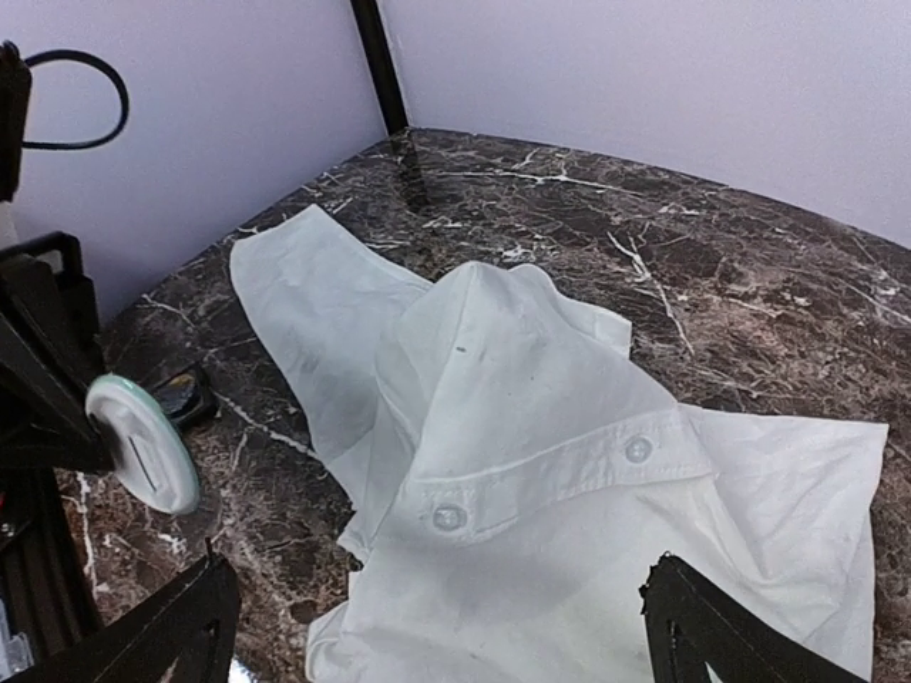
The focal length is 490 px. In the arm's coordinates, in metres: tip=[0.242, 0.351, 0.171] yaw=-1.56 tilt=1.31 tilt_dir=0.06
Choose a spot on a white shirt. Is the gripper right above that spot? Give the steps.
White shirt: pixel (520, 470)
Spot straight below the gripper: (493, 672)
Offset right in the image ≈ 0.018 m
Offset up in the image ≈ 0.061 m
Image right, in the arm's axes = (cos(yaw), sin(yaw)) = (cos(-1.56), sin(-1.56)) = (0.011, -1.000)
Image up, in the arm's axes = (-sin(yaw), cos(yaw)) = (1.000, 0.011)
Move = offset right * image right + offset up * image up = 0.018 * (0.011, -1.000) + 0.061 * (1.000, 0.011) = (0.061, -0.017) m
Target = tip + move = (0.242, 0.351) + (0.061, -0.017) = (0.303, 0.334) m
Length of the move = sqrt(0.061^2 + (-0.017)^2) = 0.063 m
Lined up (within 0.02 m)? 0.063 >= 0.02, so no
